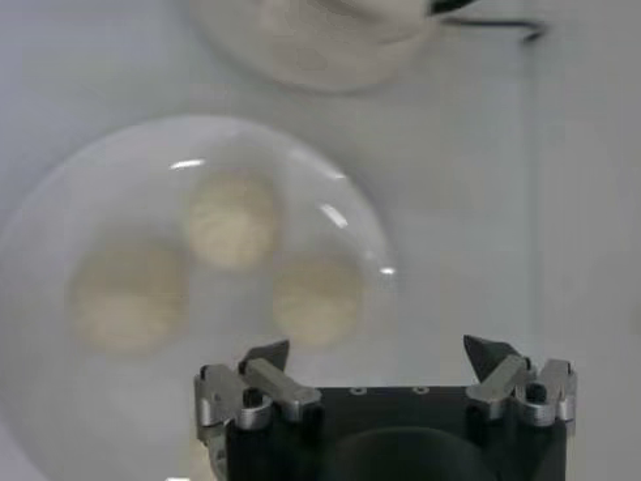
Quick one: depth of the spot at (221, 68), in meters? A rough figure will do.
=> 0.41 m.
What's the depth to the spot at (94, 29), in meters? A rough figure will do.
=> 0.38 m, roughly.
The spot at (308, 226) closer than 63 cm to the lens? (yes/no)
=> yes
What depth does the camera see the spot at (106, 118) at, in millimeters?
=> The spot at (106, 118) sits about 367 mm away.
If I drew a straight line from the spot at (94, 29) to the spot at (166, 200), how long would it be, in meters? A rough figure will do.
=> I get 0.16 m.
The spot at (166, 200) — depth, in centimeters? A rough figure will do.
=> Looks like 36 cm.
